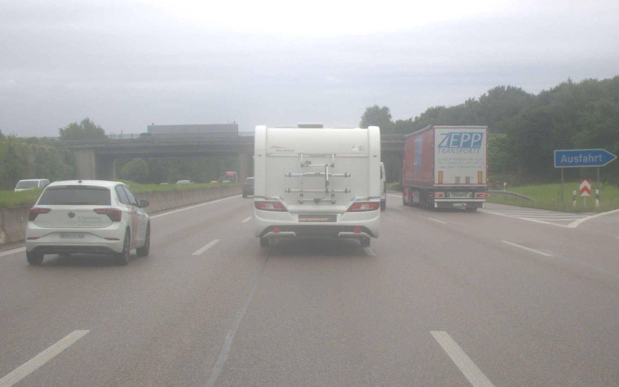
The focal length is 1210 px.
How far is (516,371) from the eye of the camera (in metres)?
9.71

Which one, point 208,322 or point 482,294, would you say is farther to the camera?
point 482,294

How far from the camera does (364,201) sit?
72.5ft

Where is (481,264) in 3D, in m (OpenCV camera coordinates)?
(3.08, 1.26, 21.73)

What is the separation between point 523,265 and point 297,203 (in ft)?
13.8

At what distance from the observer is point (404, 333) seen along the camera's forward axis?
11.9 meters

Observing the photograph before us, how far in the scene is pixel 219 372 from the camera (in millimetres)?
9552

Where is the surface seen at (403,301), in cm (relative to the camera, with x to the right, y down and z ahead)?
(115, 132, 1489)

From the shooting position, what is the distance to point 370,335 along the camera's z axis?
38.7 feet

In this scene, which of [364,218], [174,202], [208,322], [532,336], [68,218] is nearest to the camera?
[532,336]

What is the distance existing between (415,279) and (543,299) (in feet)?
9.74

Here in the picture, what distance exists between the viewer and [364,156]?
2214 cm

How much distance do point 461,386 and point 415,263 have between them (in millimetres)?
12824

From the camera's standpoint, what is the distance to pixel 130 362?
995cm

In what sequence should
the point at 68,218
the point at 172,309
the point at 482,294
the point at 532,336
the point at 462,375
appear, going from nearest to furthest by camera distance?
1. the point at 462,375
2. the point at 532,336
3. the point at 172,309
4. the point at 482,294
5. the point at 68,218

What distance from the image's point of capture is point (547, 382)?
9.26 metres

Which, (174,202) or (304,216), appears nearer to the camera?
(304,216)

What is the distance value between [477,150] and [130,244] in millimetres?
36269

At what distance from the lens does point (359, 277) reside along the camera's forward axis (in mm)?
19005

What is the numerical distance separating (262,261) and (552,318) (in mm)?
9430

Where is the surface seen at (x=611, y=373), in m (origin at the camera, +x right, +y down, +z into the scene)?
(2.41, 1.42, 9.66)

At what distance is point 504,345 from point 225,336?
271 centimetres

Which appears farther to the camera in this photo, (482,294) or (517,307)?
(482,294)
